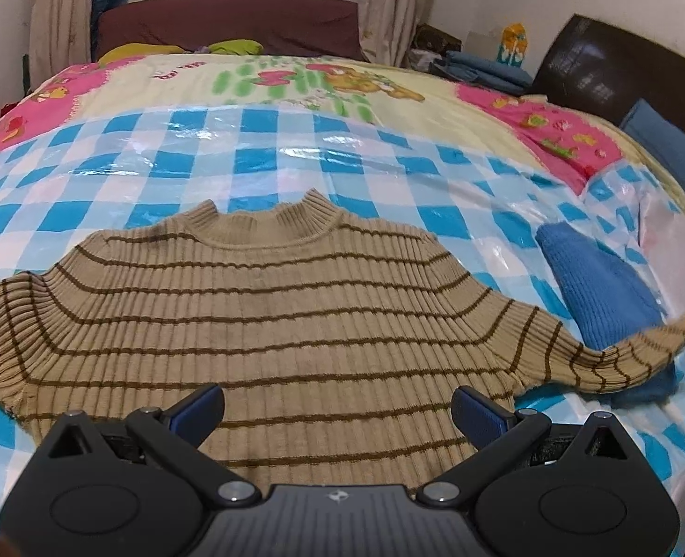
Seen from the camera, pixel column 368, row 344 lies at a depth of twenty-five centimetres.
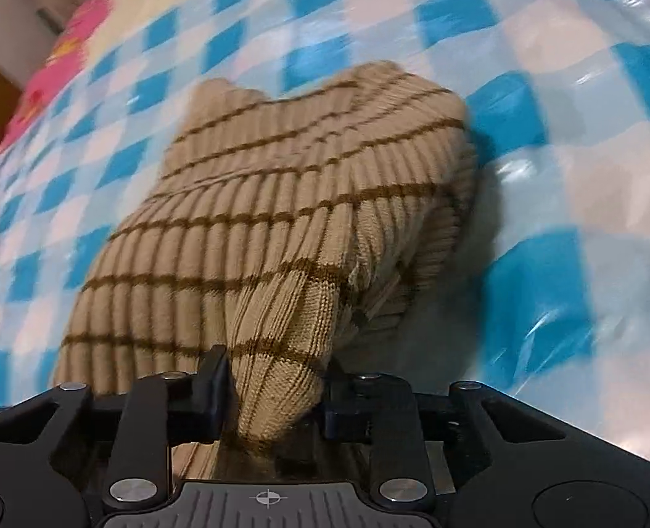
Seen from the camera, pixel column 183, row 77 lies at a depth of forty-four centimetres.
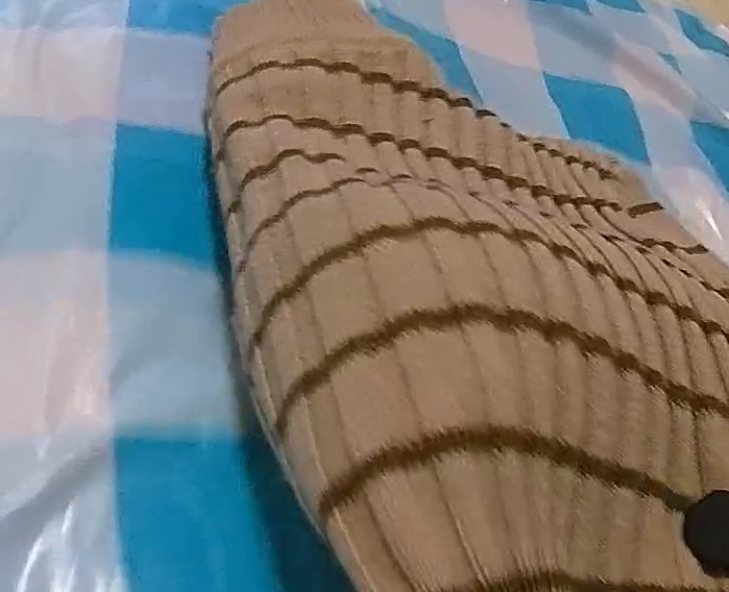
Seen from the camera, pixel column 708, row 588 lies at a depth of fifteen centimetres.
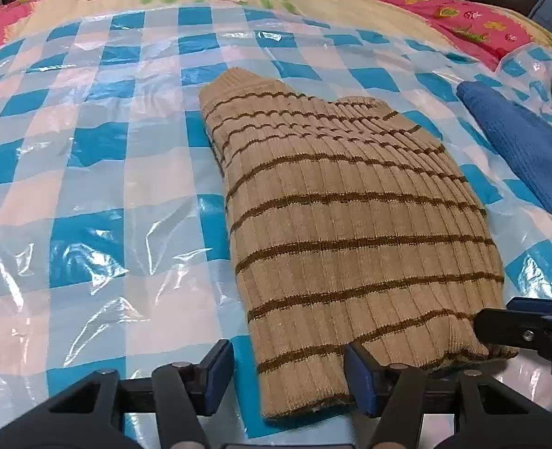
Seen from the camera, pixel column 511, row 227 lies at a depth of twenty-four centimetres.
